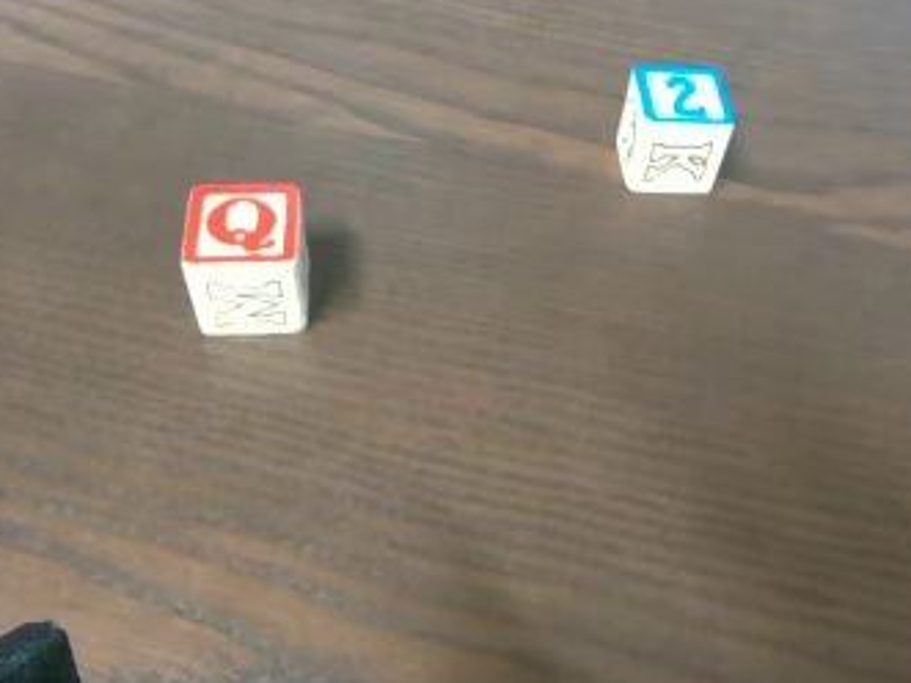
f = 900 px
The cube at x=243, y=260 measures 32 millimetres across.
The cube at x=243, y=260 sits 233 millimetres from the camera.
